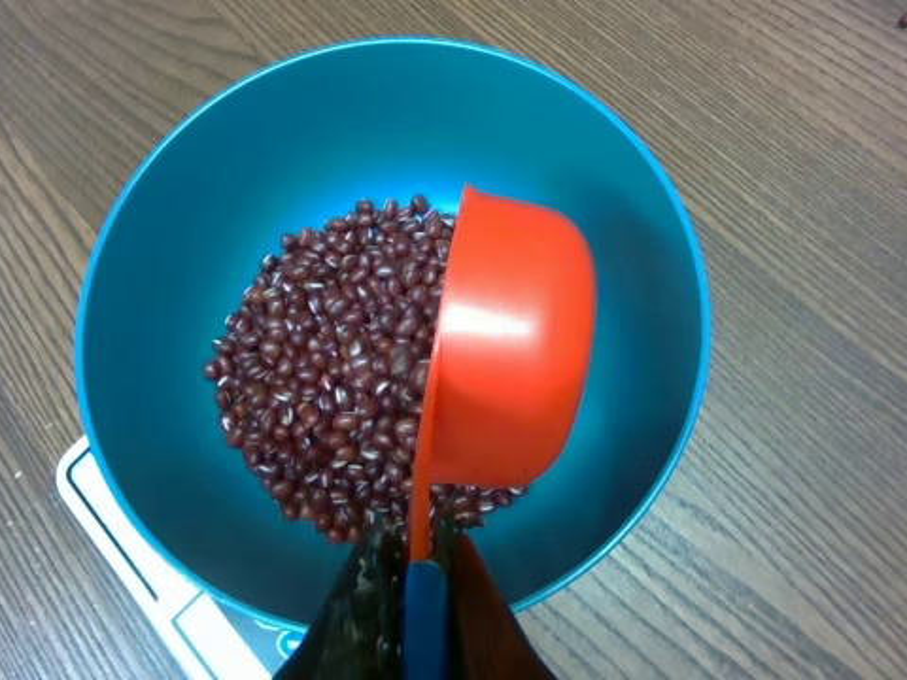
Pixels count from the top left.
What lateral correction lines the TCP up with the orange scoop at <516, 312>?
Right: 16 millimetres

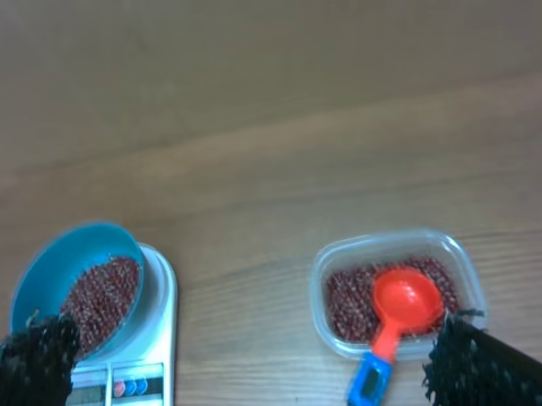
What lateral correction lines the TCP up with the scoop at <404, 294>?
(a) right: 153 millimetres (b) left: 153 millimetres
a

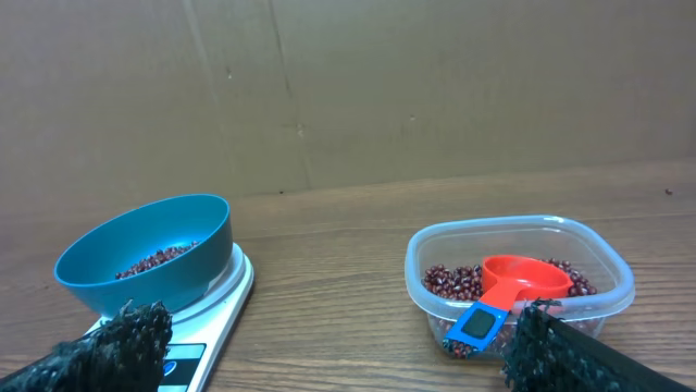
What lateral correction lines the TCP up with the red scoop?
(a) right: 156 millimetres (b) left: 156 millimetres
a

